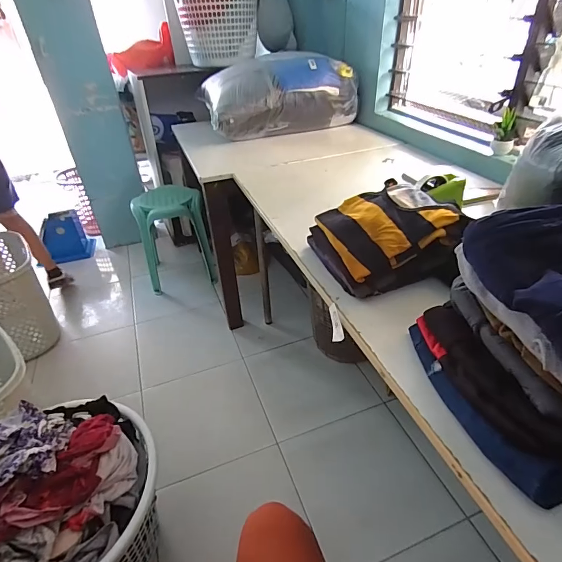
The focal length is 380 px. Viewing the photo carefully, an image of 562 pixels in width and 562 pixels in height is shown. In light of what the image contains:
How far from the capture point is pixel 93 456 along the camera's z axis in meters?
0.78

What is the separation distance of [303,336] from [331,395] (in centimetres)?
31.7

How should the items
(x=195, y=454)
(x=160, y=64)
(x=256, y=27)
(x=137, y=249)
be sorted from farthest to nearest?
(x=137, y=249) > (x=160, y=64) > (x=256, y=27) > (x=195, y=454)

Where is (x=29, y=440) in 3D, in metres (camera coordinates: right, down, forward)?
(-0.507, 0.321, 0.757)

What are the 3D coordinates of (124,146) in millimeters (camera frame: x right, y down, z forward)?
(-825, -713, 1990)

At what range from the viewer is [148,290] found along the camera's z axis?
6.111ft

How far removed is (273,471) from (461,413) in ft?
2.71

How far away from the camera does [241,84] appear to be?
1.41m

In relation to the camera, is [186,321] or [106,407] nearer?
[106,407]

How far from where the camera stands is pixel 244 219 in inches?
82.27

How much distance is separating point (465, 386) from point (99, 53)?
1999 mm

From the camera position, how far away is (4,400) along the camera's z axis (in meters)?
0.94

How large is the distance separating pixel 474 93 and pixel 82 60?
166.2cm

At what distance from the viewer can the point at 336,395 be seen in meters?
1.30

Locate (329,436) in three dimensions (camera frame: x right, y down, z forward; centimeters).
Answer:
(15.3, 49.5, 119.8)

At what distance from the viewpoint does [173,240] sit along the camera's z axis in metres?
2.22

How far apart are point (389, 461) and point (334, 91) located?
1335 mm

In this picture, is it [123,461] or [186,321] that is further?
[186,321]

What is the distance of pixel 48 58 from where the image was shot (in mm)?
1631

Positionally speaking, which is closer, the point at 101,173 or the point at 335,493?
the point at 335,493

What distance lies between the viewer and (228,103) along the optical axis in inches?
55.58

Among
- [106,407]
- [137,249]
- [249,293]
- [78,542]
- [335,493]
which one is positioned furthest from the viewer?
[137,249]

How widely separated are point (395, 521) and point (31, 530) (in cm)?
84.3
